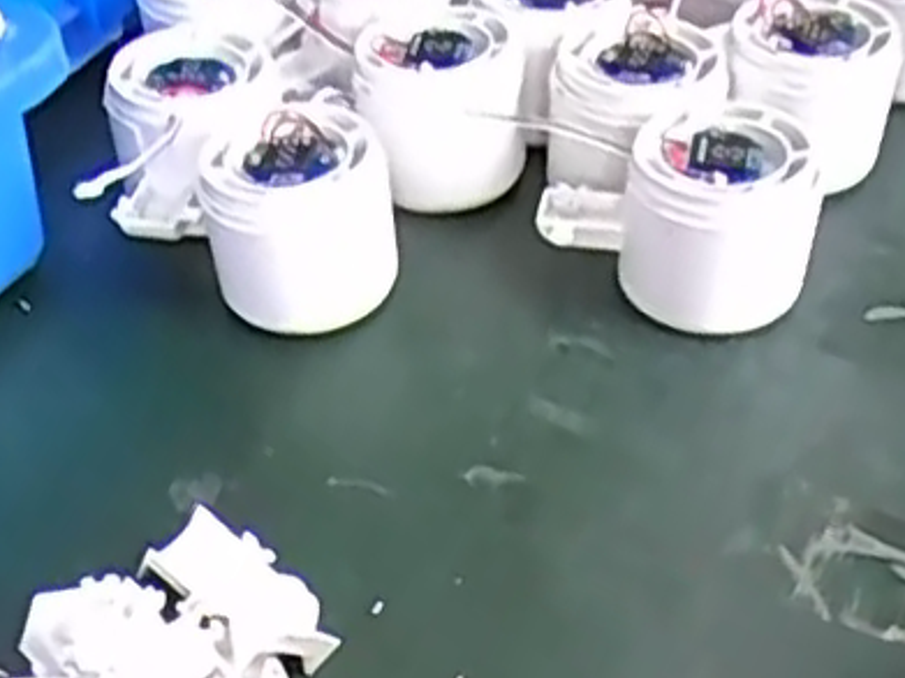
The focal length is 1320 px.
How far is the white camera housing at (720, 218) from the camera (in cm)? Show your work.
Endpoints: (720, 101), (720, 337)
Physical size ≈ 7.3 cm
Apparent size = 337 - 101 = 236 px
Depth = focal length * physical size / apparent size = 1320 * 7.3 / 236 = 40.8 cm
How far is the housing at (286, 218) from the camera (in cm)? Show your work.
Endpoints: (297, 102), (299, 337)
Physical size ≈ 7.5 cm
Apparent size = sqrt((299 - 297)^2 + (337 - 102)^2) = 235 px
Depth = focal length * physical size / apparent size = 1320 * 7.5 / 235 = 42.1 cm
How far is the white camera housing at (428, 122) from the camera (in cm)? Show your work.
Endpoints: (442, 7), (441, 215)
Physical size ≈ 7.1 cm
Apparent size = sqrt((442 - 441)^2 + (215 - 7)^2) = 208 px
Depth = focal length * physical size / apparent size = 1320 * 7.1 / 208 = 45.1 cm
